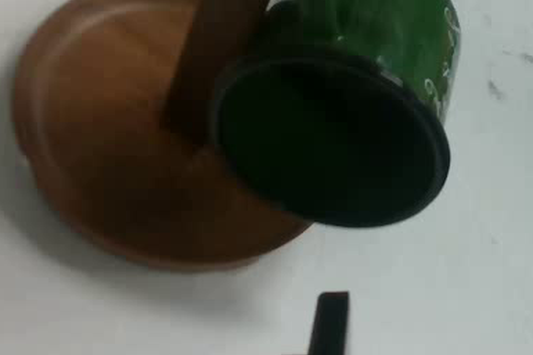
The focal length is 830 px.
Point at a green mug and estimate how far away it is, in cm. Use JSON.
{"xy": [328, 117], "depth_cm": 33.2}
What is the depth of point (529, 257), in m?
0.437
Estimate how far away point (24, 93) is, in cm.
35.3
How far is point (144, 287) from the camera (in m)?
0.349
